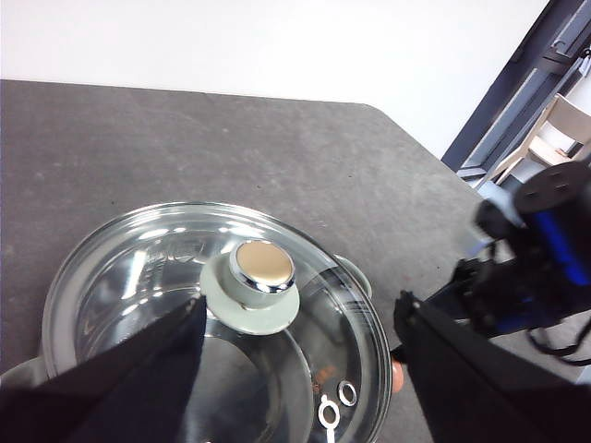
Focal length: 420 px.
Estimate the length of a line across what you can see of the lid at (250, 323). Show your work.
True span ≈ 24.8 cm
Endpoints: (43, 323), (379, 323)
Span in the image = 379 − 43 = 336 px
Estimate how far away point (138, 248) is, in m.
0.336
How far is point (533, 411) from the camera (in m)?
0.068
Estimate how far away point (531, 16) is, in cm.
123.1
